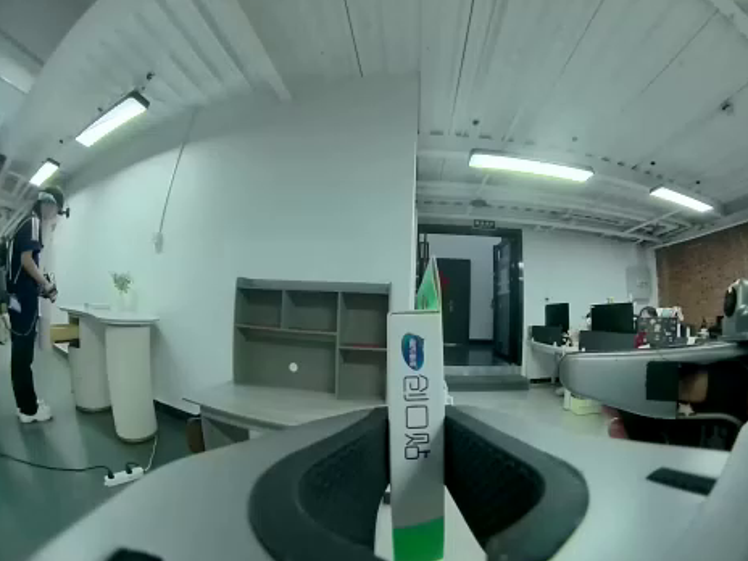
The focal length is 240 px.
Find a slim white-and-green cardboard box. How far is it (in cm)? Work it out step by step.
Pixel: (416, 432)
Endpoints: (389, 411), (444, 411)
Span in pixels = 444 − 389 = 55 px
Real span ≈ 2.3 cm
Distance = focal length × real span ÷ span in pixels = 240 × 2.3 ÷ 55 = 10.0 cm
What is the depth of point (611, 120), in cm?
150.3
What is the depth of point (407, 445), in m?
0.090
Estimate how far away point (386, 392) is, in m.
1.243
